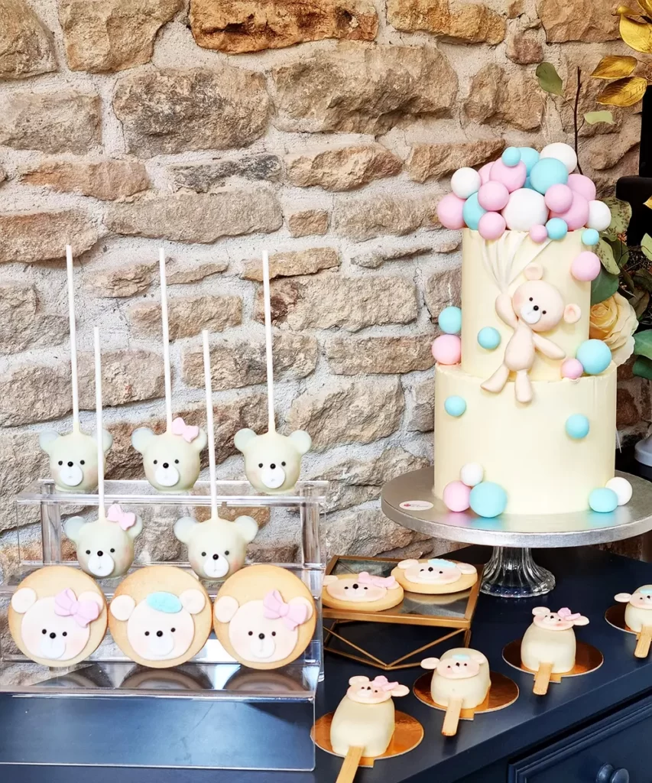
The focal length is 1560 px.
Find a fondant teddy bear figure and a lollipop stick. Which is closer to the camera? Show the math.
Fondant teddy bear figure: pixel (527, 329), depth ~ 123.5 cm
Lollipop stick: pixel (210, 426), depth ~ 107.6 cm
Comparison: 107.6 < 123.5
Closer: lollipop stick
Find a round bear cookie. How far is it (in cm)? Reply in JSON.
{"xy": [58, 616], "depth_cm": 107.8}
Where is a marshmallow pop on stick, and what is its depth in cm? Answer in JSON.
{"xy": [108, 526], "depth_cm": 110.5}
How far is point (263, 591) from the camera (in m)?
1.082
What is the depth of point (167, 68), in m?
1.348
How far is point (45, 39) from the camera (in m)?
1.285
